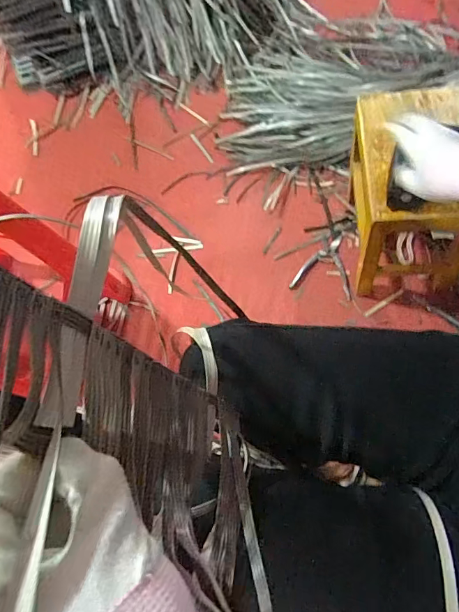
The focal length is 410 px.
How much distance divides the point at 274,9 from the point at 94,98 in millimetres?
587

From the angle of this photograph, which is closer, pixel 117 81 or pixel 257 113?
pixel 257 113

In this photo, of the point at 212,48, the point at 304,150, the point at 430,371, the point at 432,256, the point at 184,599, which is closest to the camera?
the point at 184,599

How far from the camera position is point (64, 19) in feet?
3.72

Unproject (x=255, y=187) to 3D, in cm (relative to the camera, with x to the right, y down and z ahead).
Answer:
(7.4, -28.7, 103.8)

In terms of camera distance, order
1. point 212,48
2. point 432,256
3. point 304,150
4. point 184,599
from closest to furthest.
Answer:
point 184,599 → point 432,256 → point 304,150 → point 212,48

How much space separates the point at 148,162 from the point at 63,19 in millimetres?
393

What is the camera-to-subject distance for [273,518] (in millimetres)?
376

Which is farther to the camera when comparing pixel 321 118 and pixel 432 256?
pixel 321 118

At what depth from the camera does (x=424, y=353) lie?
40.4cm

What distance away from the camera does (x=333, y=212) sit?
971 mm

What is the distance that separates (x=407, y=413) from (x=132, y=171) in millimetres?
942

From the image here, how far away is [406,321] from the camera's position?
0.84 meters

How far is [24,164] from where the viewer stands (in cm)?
119.7

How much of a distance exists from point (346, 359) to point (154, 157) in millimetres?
901

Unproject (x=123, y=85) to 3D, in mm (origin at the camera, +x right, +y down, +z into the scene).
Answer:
(-281, -607, 1243)

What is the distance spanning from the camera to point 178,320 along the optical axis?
0.93 m

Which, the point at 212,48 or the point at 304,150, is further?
the point at 212,48

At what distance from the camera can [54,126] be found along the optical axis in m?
1.23

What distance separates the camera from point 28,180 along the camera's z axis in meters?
1.18

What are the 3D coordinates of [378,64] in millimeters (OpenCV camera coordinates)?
(406, -640, 1109)

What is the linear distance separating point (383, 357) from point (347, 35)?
1.12 metres

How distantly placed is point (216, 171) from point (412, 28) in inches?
26.70
